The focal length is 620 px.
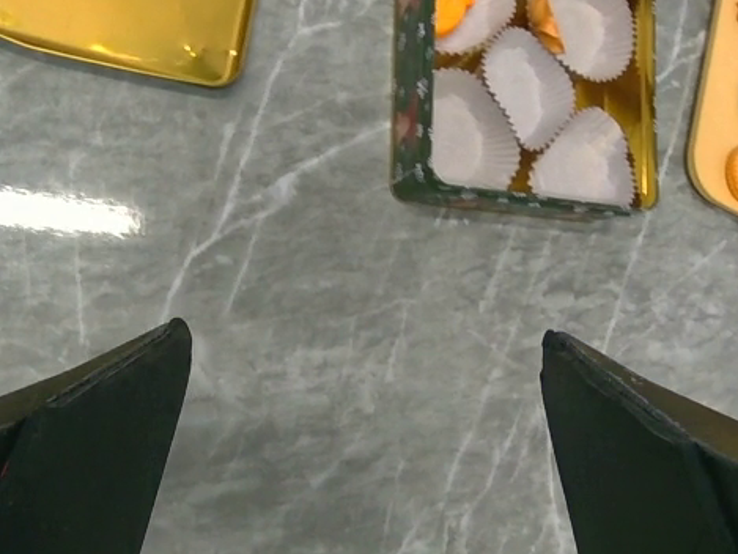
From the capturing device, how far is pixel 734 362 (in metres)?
0.489

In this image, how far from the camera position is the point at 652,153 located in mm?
401

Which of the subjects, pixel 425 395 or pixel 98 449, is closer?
pixel 98 449

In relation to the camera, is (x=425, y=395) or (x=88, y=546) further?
(x=425, y=395)

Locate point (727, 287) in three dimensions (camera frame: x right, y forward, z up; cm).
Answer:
(29.3, 49.1, -0.8)

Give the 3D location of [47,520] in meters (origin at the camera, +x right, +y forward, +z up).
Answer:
(-0.047, 0.090, -0.035)

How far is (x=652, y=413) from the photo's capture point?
0.092 m

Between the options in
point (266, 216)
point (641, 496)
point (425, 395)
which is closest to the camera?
point (641, 496)

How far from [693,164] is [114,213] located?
417 mm

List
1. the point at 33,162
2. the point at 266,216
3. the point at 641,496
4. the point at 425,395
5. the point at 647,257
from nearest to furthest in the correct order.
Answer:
the point at 641,496 → the point at 33,162 → the point at 266,216 → the point at 425,395 → the point at 647,257

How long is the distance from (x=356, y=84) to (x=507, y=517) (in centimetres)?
29.5

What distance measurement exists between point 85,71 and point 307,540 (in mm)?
283

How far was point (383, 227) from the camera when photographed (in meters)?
0.380

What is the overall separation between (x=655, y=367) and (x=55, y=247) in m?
0.409

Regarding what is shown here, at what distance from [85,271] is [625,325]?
36.1cm

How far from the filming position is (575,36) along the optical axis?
0.419 metres

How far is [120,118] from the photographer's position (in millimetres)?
327

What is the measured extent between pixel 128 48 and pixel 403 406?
0.841 ft

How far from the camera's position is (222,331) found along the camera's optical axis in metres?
0.342

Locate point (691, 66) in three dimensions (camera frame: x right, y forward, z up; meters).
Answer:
(0.264, 0.489, 0.172)

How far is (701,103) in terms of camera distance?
1.567 feet

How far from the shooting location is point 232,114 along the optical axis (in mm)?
349
